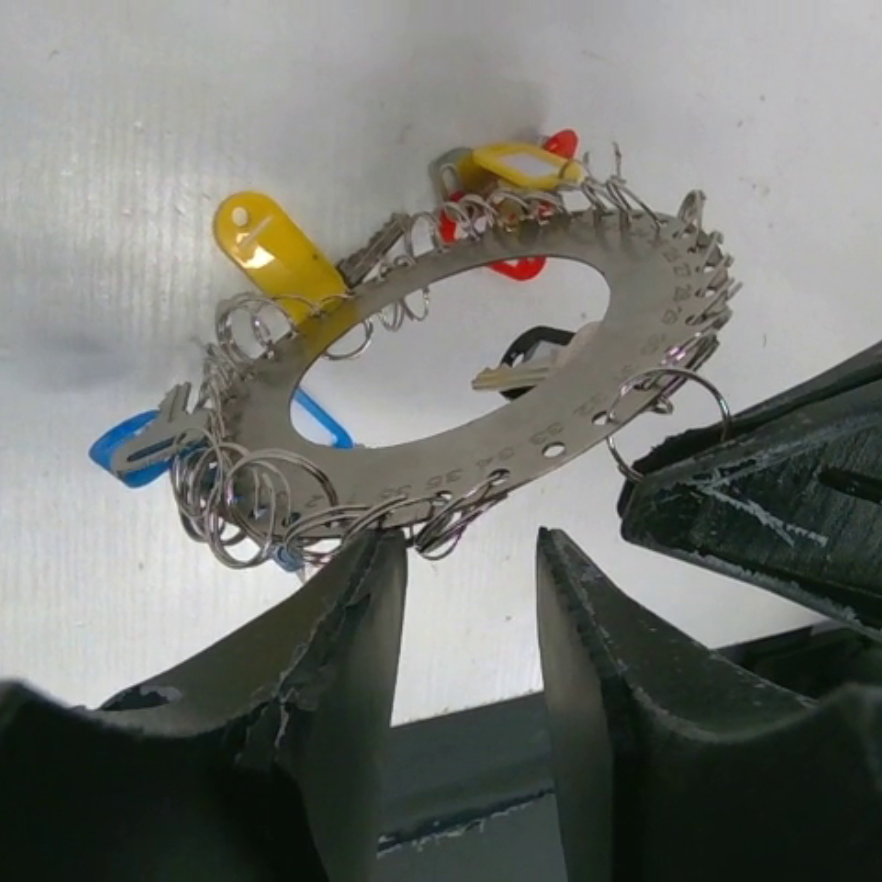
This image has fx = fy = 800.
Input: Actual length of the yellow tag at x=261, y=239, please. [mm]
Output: 42 millimetres
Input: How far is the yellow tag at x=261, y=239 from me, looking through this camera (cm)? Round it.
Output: 25 centimetres
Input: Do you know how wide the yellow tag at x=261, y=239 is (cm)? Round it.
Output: 2 centimetres
